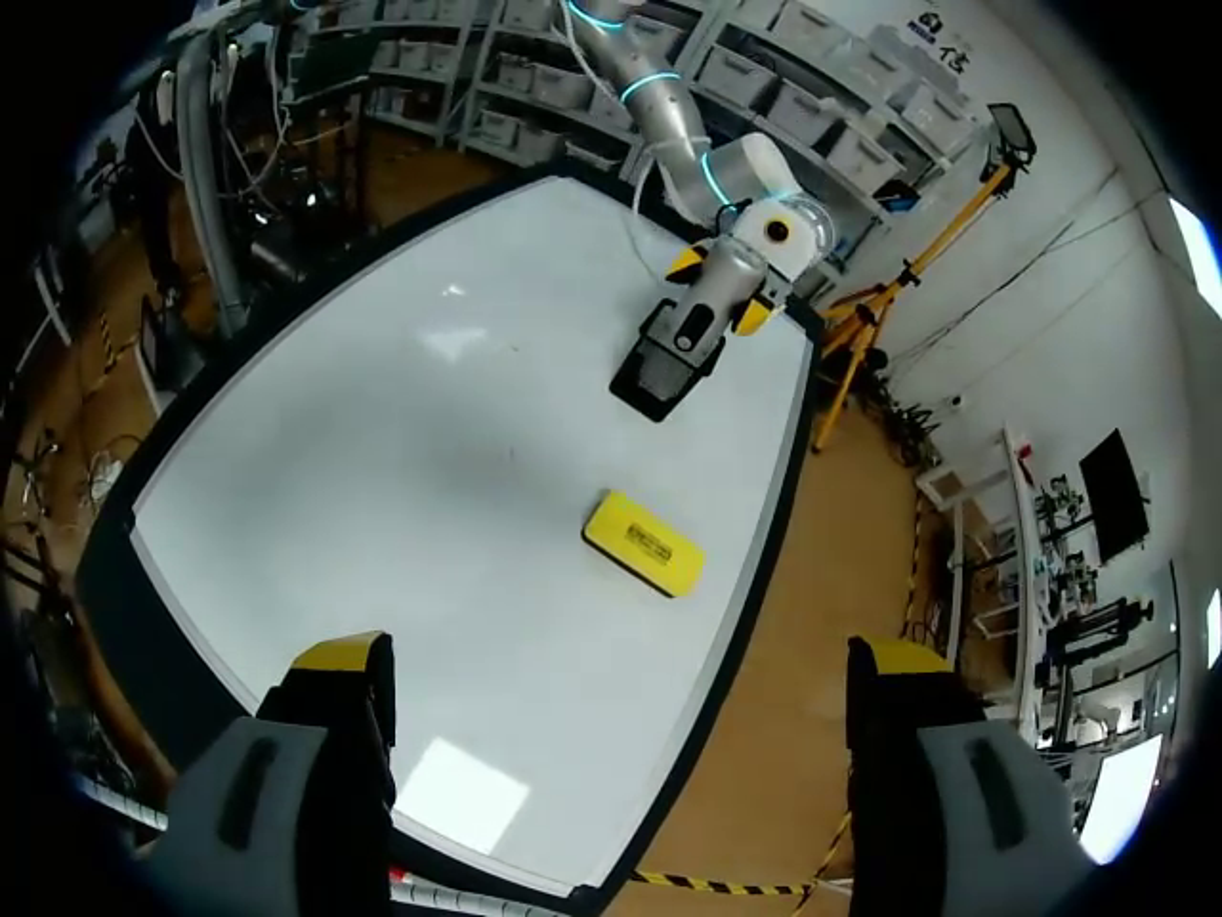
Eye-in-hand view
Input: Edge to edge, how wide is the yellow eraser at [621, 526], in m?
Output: It's about 0.052 metres across.
